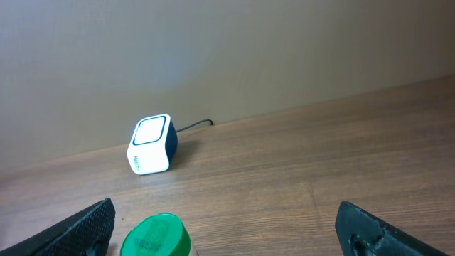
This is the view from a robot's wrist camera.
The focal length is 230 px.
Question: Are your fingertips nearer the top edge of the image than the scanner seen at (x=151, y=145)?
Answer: No.

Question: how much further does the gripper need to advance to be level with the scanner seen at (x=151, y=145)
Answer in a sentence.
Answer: The gripper's remaining advance to be level with the scanner seen at (x=151, y=145) is 14.0 in.

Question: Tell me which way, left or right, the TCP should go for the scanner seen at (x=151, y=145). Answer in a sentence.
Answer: Horizontally, the scanner seen at (x=151, y=145) is offset from the gripper to the left.

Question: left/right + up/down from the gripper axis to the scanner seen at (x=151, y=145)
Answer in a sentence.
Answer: The in-plane displacement from the gripper axis to the scanner seen at (x=151, y=145) amounts to 6.2 in left and 6.6 in down.

